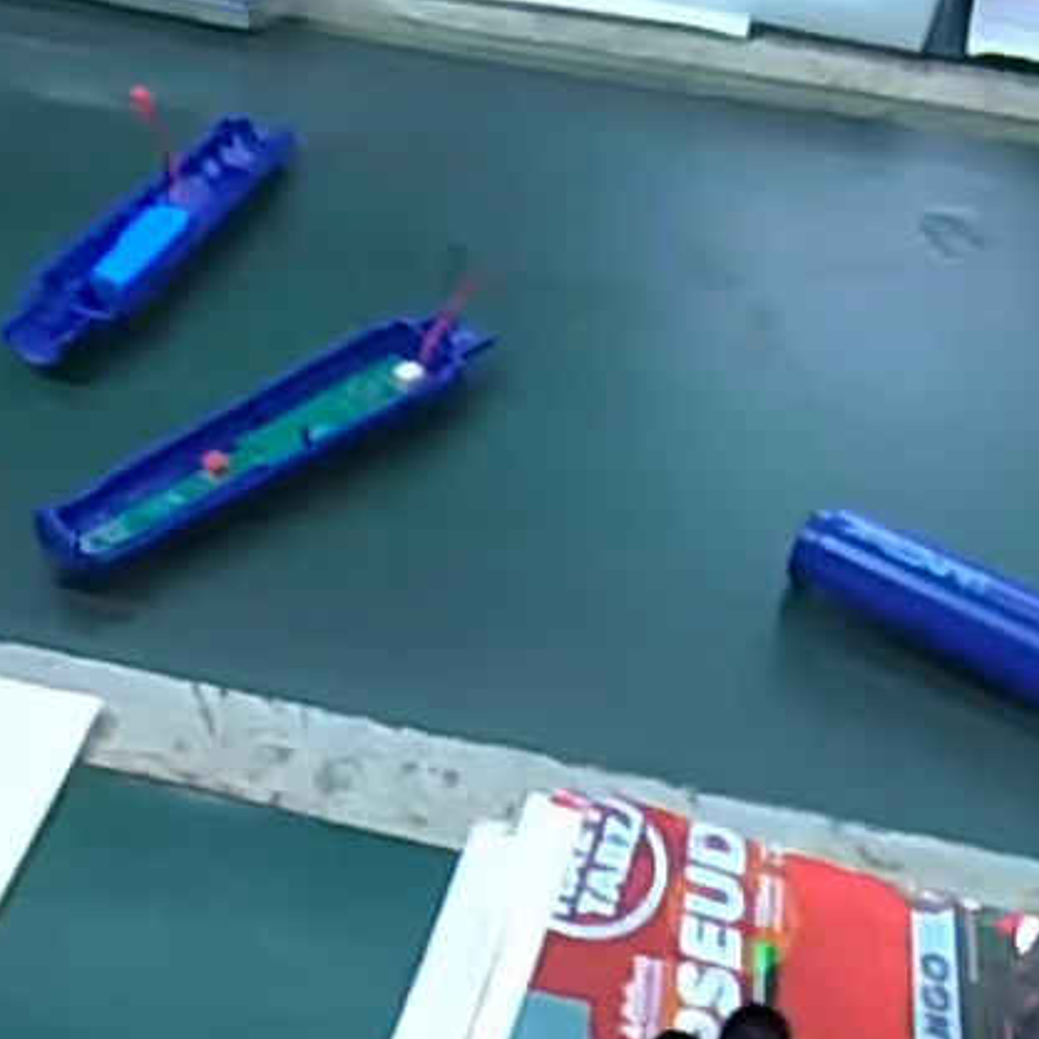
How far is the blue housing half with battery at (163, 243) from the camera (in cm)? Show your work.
Endpoints: (18, 358), (280, 130)
Real size: about 13.5 cm
Size in pixels = sqrt((280 - 18)^2 + (358 - 130)^2) = 347 px
Focal length: about 1720 px
Depth = focal length * real size / size in pixels = 1720 * 13.5 / 347 = 66.9 cm
